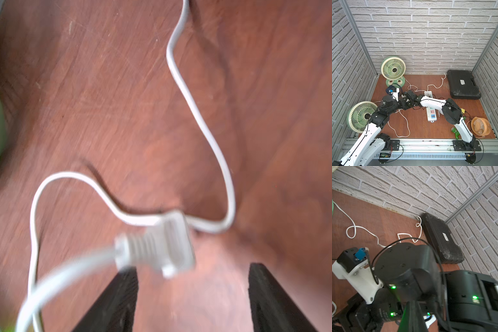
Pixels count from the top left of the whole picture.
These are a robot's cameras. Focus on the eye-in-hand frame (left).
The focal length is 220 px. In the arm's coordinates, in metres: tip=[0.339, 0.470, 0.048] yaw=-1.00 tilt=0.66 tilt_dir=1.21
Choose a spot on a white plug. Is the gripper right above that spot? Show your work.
White plug: pixel (159, 246)
Going straight down, the gripper lands at: (223, 253)
Error right in the image ≈ -0.026 m
Error up in the image ≈ 0.008 m
Image right, in the arm's axes = (cos(yaw), sin(yaw)) = (cos(-1.00), sin(-1.00)) = (0.540, -0.841)
Image up, in the arm's axes = (-sin(yaw), cos(yaw)) = (0.841, 0.540)
Move = error right × image right + error up × image up = -0.026 × (0.540, -0.841) + 0.008 × (0.841, 0.540) = (-0.007, 0.026) m
New position = tip + move = (0.339, 0.470) + (-0.007, 0.026) = (0.332, 0.496) m
Distance to move = √((-0.007)² + 0.026²) = 0.027 m
Lined up (within 0.02 m)? 0.027 ≥ 0.02, so no
